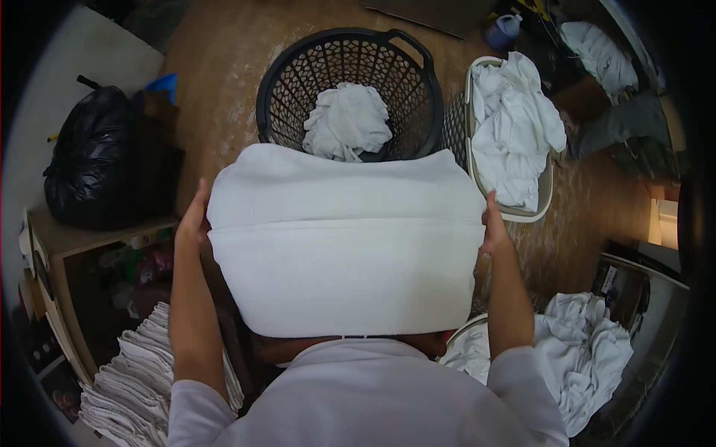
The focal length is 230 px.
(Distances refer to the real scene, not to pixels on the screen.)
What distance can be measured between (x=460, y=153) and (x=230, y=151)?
0.87 metres

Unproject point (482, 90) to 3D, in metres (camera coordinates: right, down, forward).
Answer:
(0.333, -0.331, 0.412)

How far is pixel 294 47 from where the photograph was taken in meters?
0.44

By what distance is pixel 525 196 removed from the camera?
0.46 metres

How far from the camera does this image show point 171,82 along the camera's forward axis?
0.69 m

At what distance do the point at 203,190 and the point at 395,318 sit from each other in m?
0.43

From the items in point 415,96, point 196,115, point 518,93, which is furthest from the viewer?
point 196,115

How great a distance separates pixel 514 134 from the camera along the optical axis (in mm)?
402

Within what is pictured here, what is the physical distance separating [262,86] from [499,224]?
64.3cm

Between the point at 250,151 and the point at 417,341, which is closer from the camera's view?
the point at 417,341

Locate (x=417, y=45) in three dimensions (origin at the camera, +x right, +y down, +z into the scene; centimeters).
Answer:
(17.6, -45.1, 41.5)

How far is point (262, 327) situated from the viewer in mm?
361

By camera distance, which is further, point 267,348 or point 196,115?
point 196,115

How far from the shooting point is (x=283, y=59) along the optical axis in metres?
0.46

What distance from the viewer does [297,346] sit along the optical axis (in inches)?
14.42

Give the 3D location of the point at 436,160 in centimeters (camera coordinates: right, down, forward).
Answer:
(18.9, -13.9, 44.2)

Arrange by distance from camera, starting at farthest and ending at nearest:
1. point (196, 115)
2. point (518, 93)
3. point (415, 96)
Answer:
point (196, 115) > point (415, 96) > point (518, 93)

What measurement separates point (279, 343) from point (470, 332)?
1.725 feet

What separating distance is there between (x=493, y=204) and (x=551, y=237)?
0.95 meters

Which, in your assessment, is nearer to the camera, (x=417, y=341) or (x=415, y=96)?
(x=417, y=341)

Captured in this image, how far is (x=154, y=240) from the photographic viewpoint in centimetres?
77.4

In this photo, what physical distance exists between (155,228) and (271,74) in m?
0.84

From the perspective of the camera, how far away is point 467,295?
14.98 inches
